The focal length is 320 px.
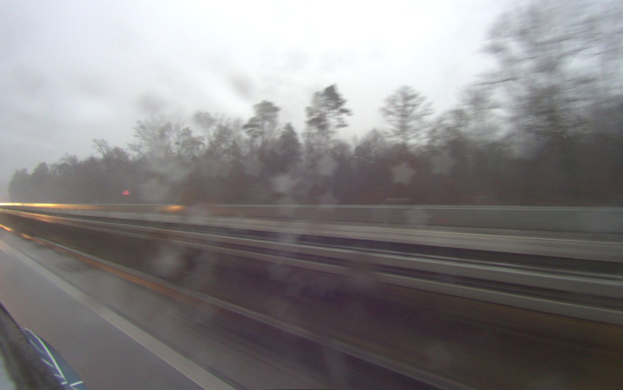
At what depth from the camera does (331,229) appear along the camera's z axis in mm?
4252

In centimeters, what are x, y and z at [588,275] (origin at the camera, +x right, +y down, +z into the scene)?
(241, 67, 277)

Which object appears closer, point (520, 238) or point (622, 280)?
point (622, 280)

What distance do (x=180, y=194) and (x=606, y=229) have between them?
2472 inches

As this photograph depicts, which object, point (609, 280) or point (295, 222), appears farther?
point (295, 222)

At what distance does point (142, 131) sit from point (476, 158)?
7218 centimetres

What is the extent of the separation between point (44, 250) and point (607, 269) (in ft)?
43.8

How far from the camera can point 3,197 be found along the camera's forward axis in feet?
121

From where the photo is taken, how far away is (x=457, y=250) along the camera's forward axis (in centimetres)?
357

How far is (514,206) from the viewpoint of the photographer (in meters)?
2.98

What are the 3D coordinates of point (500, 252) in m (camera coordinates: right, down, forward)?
(1.87, 0.55, 3.12)

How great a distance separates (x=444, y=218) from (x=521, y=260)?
92 cm

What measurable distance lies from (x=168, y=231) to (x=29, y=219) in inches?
586

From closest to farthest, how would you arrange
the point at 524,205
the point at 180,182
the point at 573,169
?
the point at 524,205
the point at 573,169
the point at 180,182

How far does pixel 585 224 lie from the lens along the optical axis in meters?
2.57

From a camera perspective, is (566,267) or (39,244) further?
(39,244)

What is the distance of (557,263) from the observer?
302cm

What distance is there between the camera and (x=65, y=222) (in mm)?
12722

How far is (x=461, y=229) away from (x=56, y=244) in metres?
12.1

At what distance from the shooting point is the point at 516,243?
310 centimetres

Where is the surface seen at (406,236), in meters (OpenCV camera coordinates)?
(1.17, 0.49, 3.79)

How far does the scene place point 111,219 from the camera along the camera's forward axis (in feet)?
32.8

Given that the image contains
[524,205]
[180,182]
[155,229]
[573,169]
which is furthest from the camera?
[180,182]
